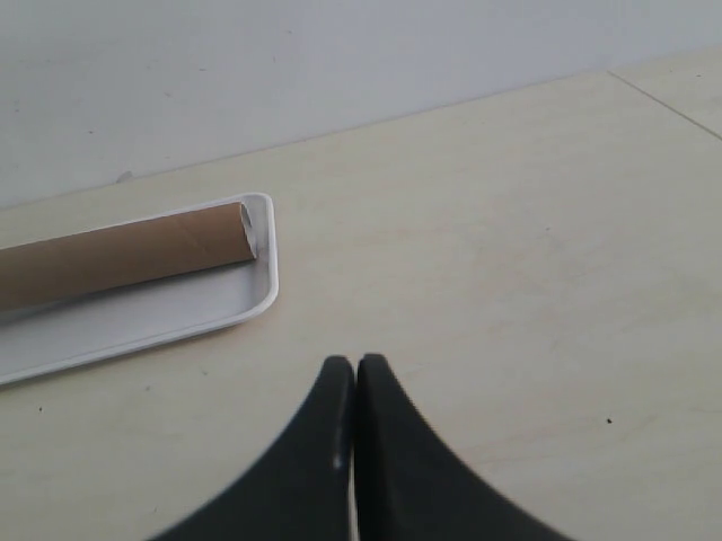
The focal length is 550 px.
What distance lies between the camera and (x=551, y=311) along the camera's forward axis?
1.248 ft

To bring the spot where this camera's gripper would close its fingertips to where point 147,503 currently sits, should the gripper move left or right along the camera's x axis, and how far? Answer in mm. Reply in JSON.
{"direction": "left", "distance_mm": 120}

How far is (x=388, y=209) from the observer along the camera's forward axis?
0.53 metres

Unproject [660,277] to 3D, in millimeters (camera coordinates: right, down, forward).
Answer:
(208, 21, 388)

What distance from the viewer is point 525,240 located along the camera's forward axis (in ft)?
1.48

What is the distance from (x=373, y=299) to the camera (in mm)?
424

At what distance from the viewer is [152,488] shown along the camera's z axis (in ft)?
1.07

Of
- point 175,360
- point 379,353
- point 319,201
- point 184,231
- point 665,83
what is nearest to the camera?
point 379,353

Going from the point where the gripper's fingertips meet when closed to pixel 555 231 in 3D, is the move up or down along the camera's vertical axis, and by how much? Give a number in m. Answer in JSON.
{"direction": "up", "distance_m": 0.045}

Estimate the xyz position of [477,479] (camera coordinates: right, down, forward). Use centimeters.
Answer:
(1.6, 3.1, 7.4)

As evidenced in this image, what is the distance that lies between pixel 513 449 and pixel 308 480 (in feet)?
0.85

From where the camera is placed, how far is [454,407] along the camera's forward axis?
0.33 metres

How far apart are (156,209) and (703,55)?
0.68m

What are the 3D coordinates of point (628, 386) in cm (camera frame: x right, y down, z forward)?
(15.4, 7.9, 32.1)

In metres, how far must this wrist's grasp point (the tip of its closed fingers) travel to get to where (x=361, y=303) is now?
0.30

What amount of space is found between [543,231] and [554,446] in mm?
202

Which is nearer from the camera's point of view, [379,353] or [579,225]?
[379,353]

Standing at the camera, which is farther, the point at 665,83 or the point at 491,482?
the point at 665,83

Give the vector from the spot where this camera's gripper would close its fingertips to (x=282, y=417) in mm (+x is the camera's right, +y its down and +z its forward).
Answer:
(-47, 74, 228)

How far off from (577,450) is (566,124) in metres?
0.41

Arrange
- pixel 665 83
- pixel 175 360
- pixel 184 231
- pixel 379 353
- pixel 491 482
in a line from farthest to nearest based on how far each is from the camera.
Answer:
pixel 665 83 > pixel 184 231 > pixel 175 360 > pixel 379 353 > pixel 491 482

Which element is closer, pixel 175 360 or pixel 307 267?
pixel 175 360

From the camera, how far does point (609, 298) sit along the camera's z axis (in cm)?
38.0

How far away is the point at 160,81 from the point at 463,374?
48.1cm

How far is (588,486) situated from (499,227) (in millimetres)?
237

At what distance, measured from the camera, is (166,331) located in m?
0.43

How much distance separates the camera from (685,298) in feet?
1.21
